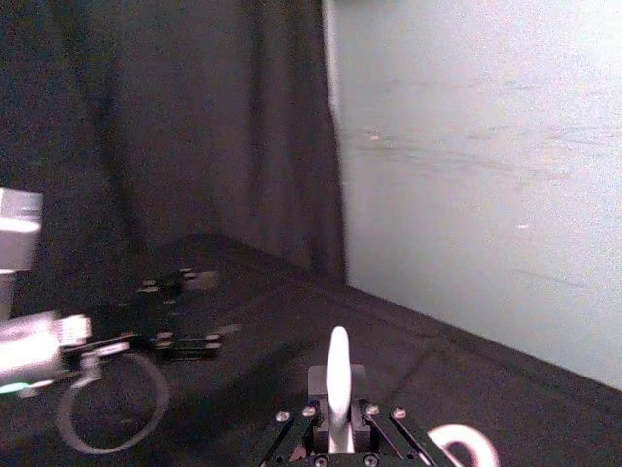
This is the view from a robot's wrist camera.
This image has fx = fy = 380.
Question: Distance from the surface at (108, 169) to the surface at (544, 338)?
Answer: Estimated: 888 millimetres.

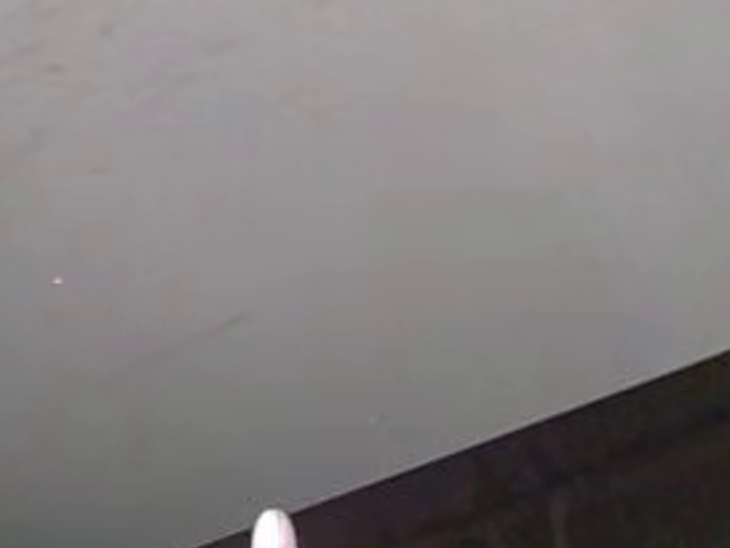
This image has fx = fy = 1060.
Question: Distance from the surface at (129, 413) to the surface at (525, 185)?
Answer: Estimated: 340 millimetres.

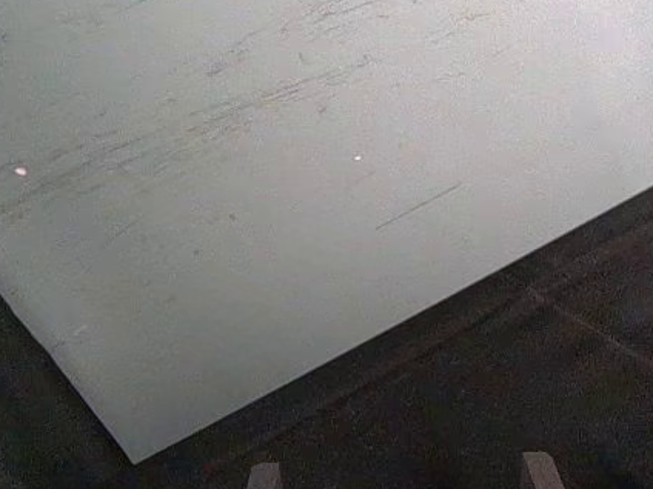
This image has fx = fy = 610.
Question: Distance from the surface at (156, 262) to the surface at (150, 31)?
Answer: Estimated: 241 millimetres.

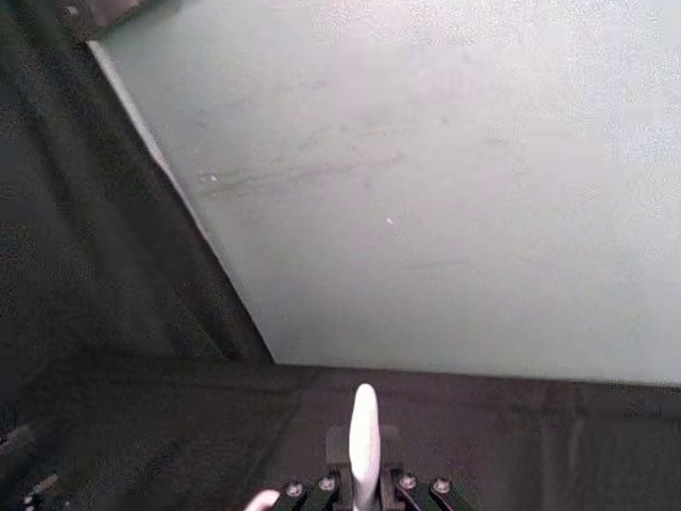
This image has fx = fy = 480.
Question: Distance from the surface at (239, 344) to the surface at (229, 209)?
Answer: Estimated: 308 millimetres.

